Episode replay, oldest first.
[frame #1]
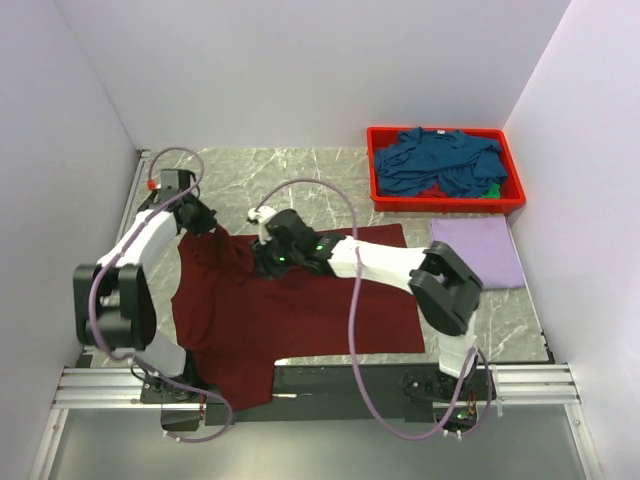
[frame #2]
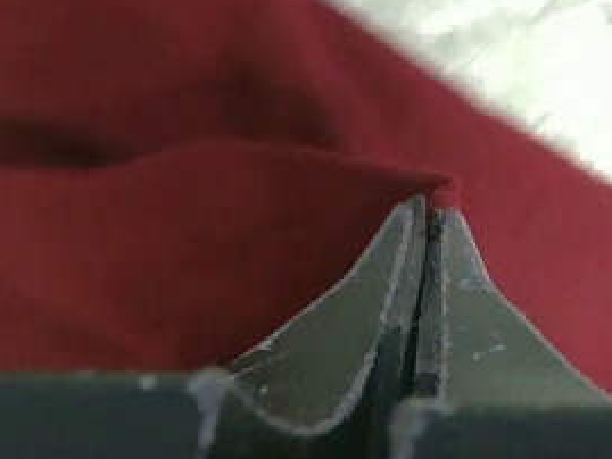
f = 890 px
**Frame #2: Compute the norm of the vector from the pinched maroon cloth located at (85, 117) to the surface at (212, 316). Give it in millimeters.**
62 mm

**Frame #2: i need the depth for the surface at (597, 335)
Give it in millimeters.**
308 mm

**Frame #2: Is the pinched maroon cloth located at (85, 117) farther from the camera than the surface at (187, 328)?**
no

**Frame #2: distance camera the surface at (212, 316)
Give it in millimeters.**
237 mm

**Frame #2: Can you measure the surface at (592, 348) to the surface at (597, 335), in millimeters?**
5 mm

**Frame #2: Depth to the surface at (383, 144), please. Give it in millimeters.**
238 mm

